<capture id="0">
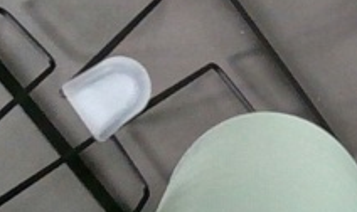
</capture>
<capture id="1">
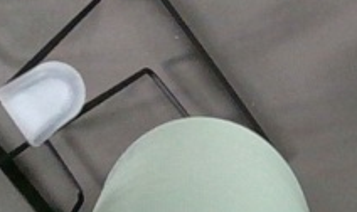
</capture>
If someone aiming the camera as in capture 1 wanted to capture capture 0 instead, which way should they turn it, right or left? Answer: Left
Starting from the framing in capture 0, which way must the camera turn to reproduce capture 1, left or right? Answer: Right
